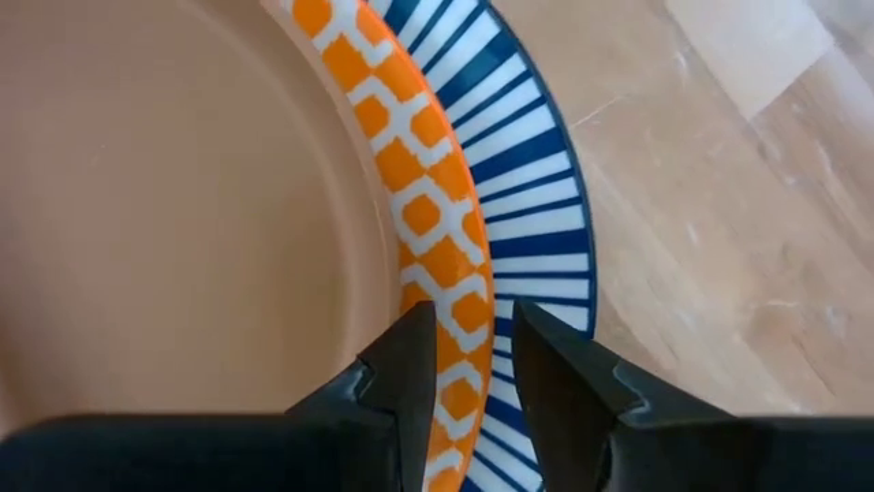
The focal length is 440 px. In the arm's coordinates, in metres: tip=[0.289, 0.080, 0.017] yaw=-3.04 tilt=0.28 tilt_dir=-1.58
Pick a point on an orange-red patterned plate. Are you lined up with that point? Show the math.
Orange-red patterned plate: at (437, 233)
Going straight down, the gripper lands at: (476, 314)
Offset right in the image ≈ -0.010 m
Offset up in the image ≈ 0.021 m
Image right, in the arm's axes = (cos(yaw), sin(yaw)) = (cos(-3.04), sin(-3.04)) = (-0.995, -0.101)
Image up, in the arm's axes = (-sin(yaw), cos(yaw)) = (0.101, -0.995)
Move = offset right × image right + offset up × image up = -0.010 × (-0.995, -0.101) + 0.021 × (0.101, -0.995) = (0.012, -0.020) m
Target = tip + move = (0.289, 0.080) + (0.012, -0.020) = (0.301, 0.060) m
Distance to move = √(0.012² + (-0.020)²) = 0.023 m
Lined up (within 0.02 m)? 0.023 ≥ 0.02, so no
